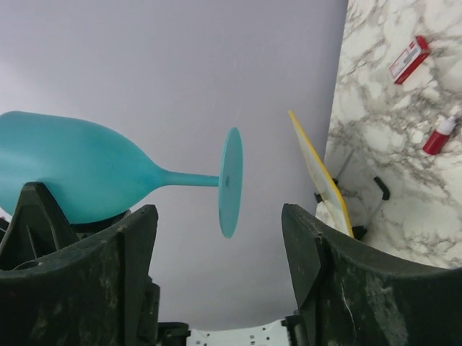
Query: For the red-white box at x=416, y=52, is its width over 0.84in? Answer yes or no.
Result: Yes.
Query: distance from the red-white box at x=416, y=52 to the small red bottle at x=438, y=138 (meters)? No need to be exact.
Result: They're about 0.15m apart.
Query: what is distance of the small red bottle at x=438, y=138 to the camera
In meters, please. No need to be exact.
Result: 0.39m, roughly.
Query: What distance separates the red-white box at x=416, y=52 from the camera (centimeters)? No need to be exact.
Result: The camera is 44cm from the red-white box at x=416, y=52.
